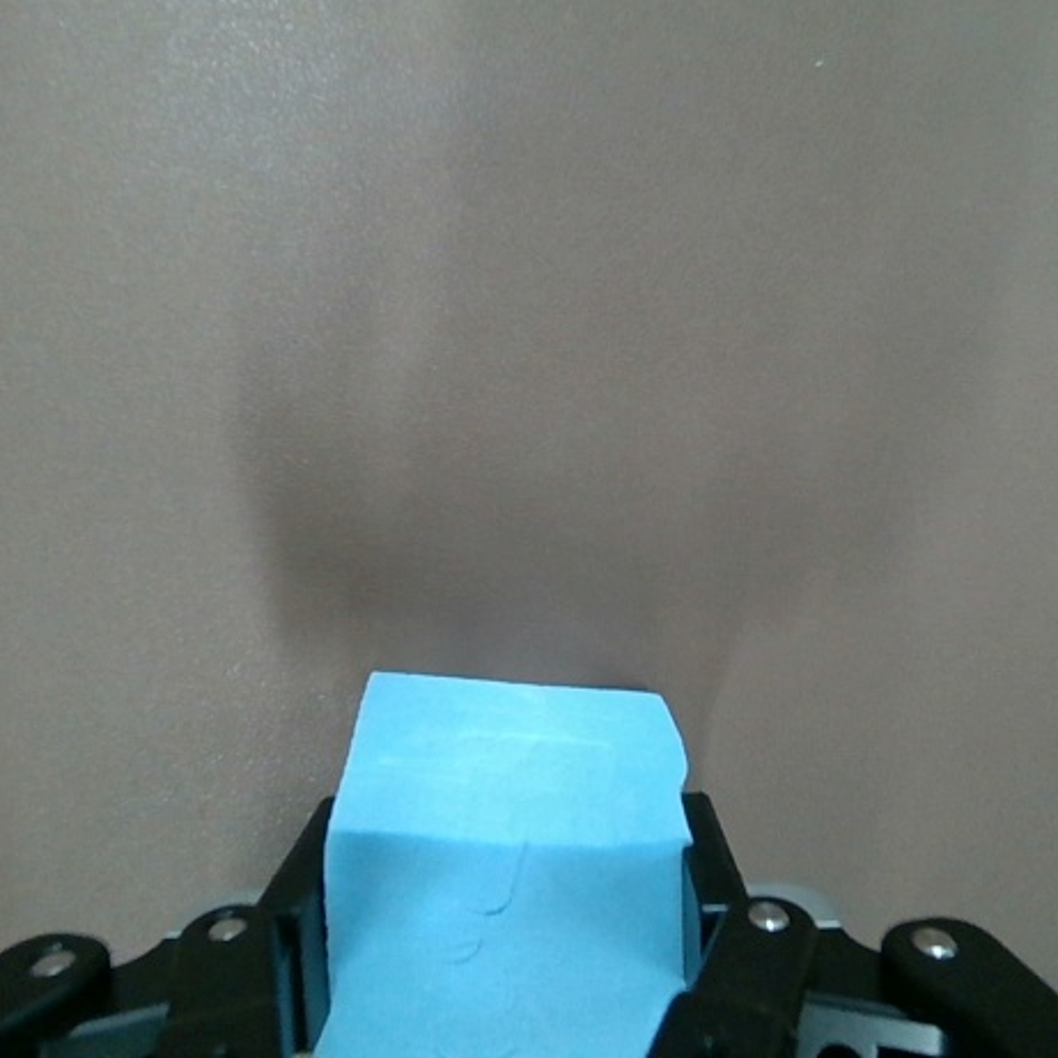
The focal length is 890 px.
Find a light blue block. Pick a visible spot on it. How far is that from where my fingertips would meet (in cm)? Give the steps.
Where the fingertips would meet: at (516, 834), depth: about 16.4 cm
Light blue block: at (506, 841), depth: about 12.5 cm
Forward = object depth - fingertip depth = 12.5 - 16.4 = -3.9 cm
Right of the fingertips: about 0.1 cm
Down from the fingertips: about -1.3 cm
Straight-line distance = sqrt(forward^2 + right^2 + down^2) = sqrt((-3.9)^2 + 0.1^2 + (-1.3)^2) = 4.1 cm
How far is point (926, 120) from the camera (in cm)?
17.2
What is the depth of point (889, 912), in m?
0.209
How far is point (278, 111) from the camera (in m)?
0.156
